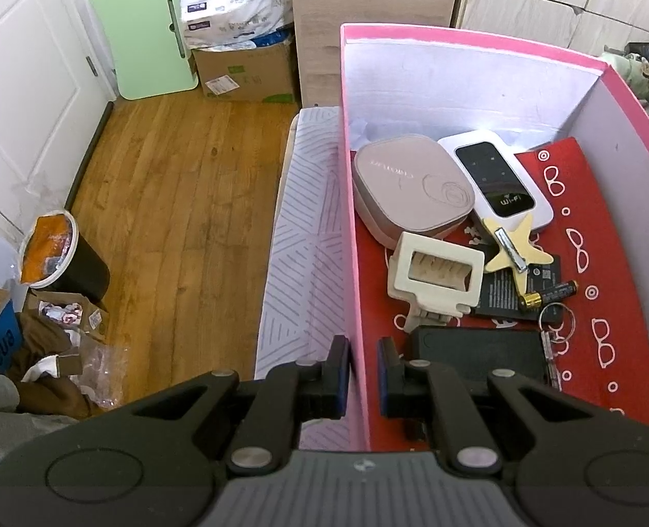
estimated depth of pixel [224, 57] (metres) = 1.167
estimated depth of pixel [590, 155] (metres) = 0.240
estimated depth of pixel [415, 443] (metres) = 0.171
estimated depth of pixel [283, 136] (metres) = 1.263
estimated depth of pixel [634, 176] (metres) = 0.194
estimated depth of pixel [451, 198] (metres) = 0.227
